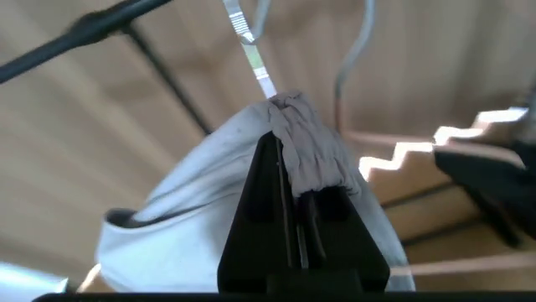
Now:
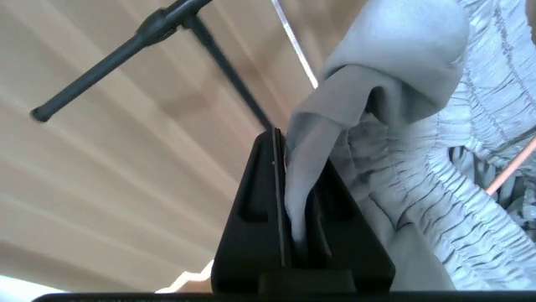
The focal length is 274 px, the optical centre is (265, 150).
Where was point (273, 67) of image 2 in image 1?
[225, 65]
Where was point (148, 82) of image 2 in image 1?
[92, 62]
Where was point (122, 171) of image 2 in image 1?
[60, 146]
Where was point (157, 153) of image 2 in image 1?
[99, 133]
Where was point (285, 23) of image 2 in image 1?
[238, 25]
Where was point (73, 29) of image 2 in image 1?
out of view
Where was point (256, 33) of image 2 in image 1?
[209, 31]
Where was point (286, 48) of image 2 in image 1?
[238, 49]
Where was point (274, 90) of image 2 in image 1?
[224, 86]
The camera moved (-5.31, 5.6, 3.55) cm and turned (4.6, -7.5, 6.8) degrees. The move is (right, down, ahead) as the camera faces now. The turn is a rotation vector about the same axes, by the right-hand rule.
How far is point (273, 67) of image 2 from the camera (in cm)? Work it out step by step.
Match in image 1: (225, 65)
Lens distortion: small
Corrected for the turn = (225, 65) rotated by (-4.6, 7.5, -6.8) degrees = (253, 92)
Parallax in y = 92 - 67 = 25 px
Pixels from centre = 92 - 150 = -58 px
Depth = (focal length * move down - pixels from centre * move ahead) / parallax = (274 * 5.6 - (-58) * 3.55) / 25 = (1534.4 - (-205.9)) / 25 = 1740.3 / 25 = 69.6 cm
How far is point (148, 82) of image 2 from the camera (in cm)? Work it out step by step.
Match in image 1: (92, 62)
Lens distortion: small
Corrected for the turn = (92, 62) rotated by (-4.6, 7.5, -6.8) degrees = (134, 108)
Parallax in y = 108 - 82 = 26 px
Pixels from centre = 108 - 150 = -42 px
Depth = (focal length * move down - pixels from centre * move ahead) / parallax = (274 * 5.6 - (-42) * 3.55) / 26 = (1534.4 - (-149.1)) / 26 = 1683.5 / 26 = 64.8 cm
